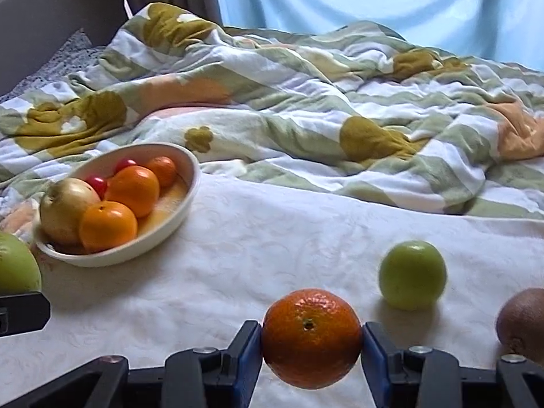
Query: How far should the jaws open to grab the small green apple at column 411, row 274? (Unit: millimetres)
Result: For the small green apple at column 411, row 274, the width is 51 mm.
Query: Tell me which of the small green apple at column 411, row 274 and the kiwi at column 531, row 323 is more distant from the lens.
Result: Of the small green apple at column 411, row 274 and the kiwi at column 531, row 323, the one sitting further away is the small green apple.
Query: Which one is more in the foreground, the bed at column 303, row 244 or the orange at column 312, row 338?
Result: Of the bed at column 303, row 244 and the orange at column 312, row 338, the one in front from the camera's view is the orange.
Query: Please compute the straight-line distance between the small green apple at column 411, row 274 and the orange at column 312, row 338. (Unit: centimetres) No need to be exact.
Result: The segment joining the small green apple at column 411, row 274 and the orange at column 312, row 338 has a length of 19 cm.
